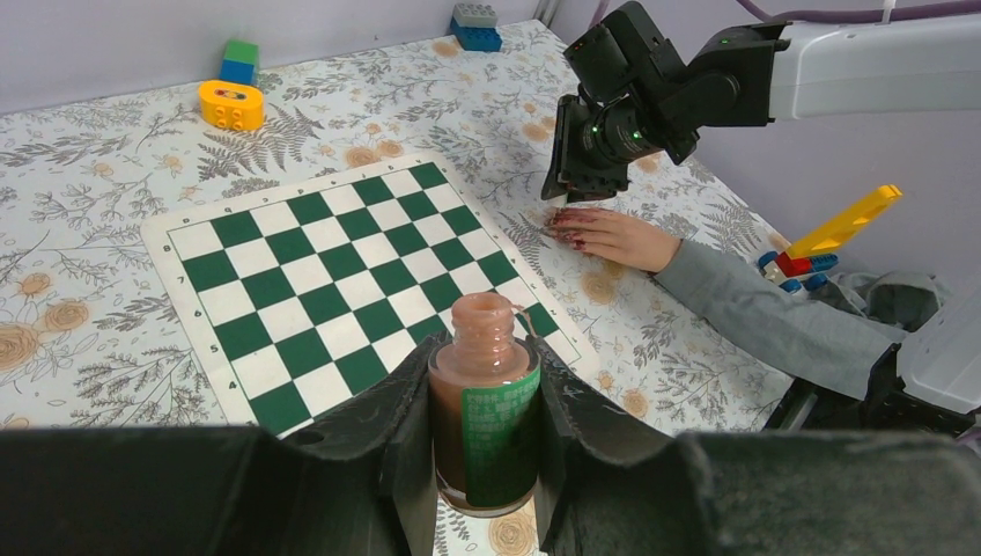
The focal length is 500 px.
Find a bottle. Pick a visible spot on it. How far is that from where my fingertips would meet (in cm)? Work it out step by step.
Where the fingertips would meet: at (485, 346), depth ≈ 14.9 cm
Bottle: at (485, 379), depth ≈ 10.6 cm
Ahead = object depth − fingertip depth = 10.6 − 14.9 = -4.3 cm
Right of the fingertips ≈ 0.1 cm
Down from the fingertips ≈ 0.2 cm
Straight-line distance = √(ahead² + right² + down²) = √((-4.3)² + 0.1² + 0.2²) = 4.3 cm
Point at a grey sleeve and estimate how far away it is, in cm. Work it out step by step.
Location: (812, 341)
Opposite edges: (757, 357), (786, 291)
Span in pixels = √((786 − 757)² + (357 − 291)²) = 72 px
Real span ≈ 8.5 cm
Distance from the camera = focal length × real span / span in pixels = 500 × 8.5 / 72 = 59.0 cm
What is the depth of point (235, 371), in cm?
40.4
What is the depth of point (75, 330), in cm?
38.4
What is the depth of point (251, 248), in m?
0.470
